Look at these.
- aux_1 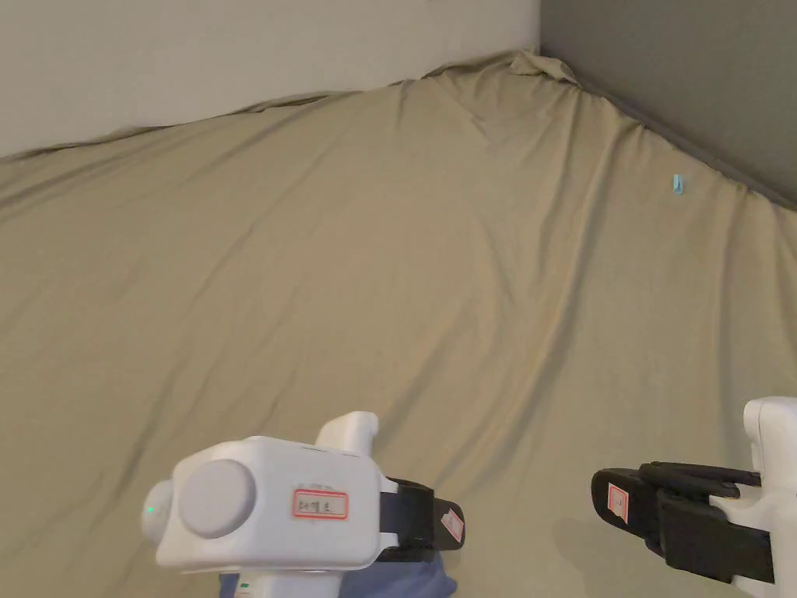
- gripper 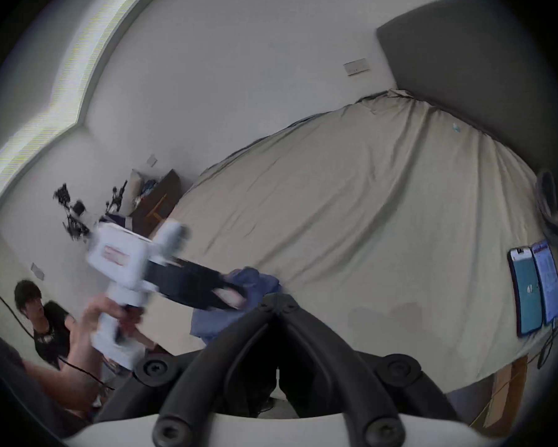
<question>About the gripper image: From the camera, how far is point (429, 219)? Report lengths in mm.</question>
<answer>It's about 275 mm away.</answer>
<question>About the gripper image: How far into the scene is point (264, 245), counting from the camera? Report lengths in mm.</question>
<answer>That's 467 mm.</answer>
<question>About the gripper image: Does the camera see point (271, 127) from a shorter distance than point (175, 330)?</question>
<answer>no</answer>
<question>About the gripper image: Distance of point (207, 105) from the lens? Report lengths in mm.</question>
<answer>That's 1187 mm.</answer>
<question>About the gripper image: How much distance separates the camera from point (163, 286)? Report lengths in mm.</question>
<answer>Estimated at 162 mm.</answer>
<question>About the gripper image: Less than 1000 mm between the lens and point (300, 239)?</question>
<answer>yes</answer>
